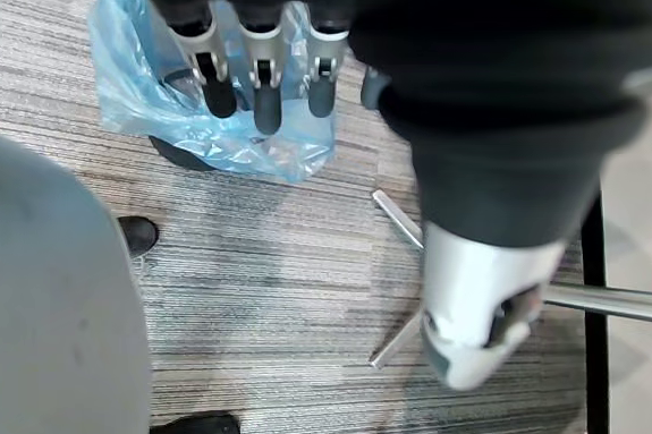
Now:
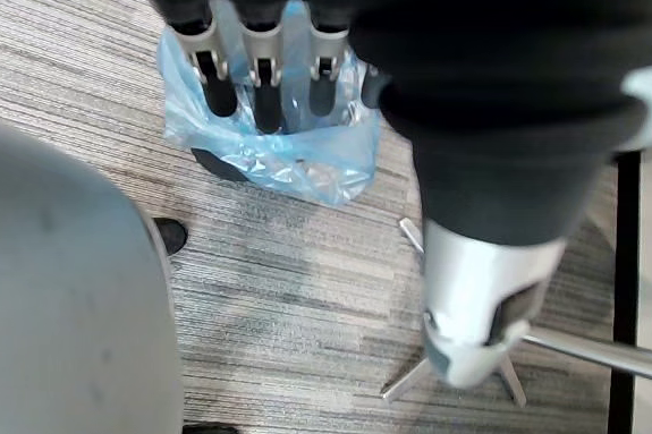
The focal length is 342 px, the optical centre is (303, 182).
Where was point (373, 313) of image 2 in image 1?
[355, 286]
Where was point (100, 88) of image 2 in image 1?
[45, 88]
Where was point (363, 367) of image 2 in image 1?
[350, 339]
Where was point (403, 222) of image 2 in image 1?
[376, 194]
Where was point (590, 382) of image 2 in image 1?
[564, 326]
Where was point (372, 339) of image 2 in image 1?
[356, 311]
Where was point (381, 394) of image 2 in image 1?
[370, 362]
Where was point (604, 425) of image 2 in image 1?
[583, 366]
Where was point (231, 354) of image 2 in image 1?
[219, 343]
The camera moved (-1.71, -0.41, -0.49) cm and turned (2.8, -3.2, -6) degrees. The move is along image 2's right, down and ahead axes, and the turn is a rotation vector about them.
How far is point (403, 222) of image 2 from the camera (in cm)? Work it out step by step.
Match in image 1: (376, 194)
Lens distortion: small
Corrected for the turn = (376, 194) rotated by (-2.8, 3.2, 6) degrees = (394, 220)
Disparity in x = 394 - 403 = -9 px, too small to triangulate
Depth by eye ≈ 64.0 cm
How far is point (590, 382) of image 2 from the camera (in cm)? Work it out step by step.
Match in image 1: (564, 326)
Lens distortion: small
Corrected for the turn = (564, 326) rotated by (-2.8, 3.2, 6) degrees = (584, 383)
Disparity in x = 584 - 590 = -6 px, too small to triangulate
Depth by eye ≈ 74.5 cm
